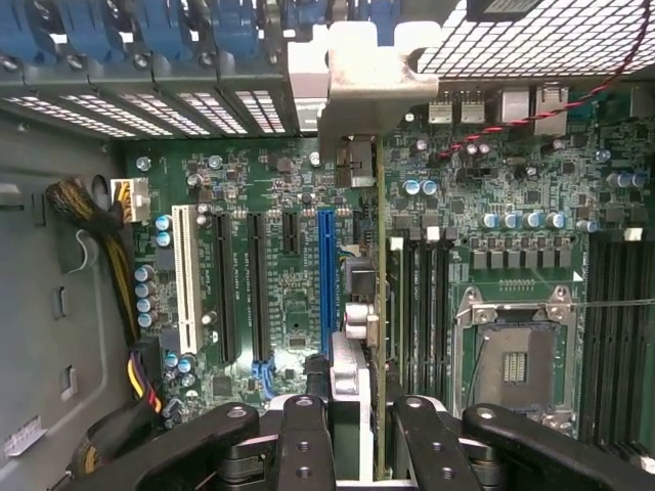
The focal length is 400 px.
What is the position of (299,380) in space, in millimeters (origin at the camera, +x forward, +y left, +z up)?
(249, 17, -80)

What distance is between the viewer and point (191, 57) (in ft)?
0.405

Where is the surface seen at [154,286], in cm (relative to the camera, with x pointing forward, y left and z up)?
(24.1, 10.3, -2.2)

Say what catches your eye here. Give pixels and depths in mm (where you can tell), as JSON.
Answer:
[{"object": "blue slot clips", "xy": [154, 31], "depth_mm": 111}, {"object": "motherboard", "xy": [287, 184], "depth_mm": 237}, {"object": "gpu", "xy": [381, 307]}, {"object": "CPU socket", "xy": [517, 358], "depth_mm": 250}]

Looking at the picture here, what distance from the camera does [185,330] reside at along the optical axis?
232 mm

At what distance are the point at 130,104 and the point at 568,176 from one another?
0.777 feet

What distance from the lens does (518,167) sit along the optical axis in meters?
0.238

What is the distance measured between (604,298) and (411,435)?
21.7 centimetres

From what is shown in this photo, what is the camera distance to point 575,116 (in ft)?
0.760

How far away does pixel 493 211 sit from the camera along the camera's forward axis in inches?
9.48

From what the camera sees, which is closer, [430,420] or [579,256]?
[430,420]

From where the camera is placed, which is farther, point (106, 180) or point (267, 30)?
point (106, 180)

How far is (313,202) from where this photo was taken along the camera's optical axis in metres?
0.239

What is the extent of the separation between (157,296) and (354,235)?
0.124 meters

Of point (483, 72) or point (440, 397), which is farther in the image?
point (440, 397)

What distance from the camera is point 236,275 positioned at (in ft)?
0.794

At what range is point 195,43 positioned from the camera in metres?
0.122
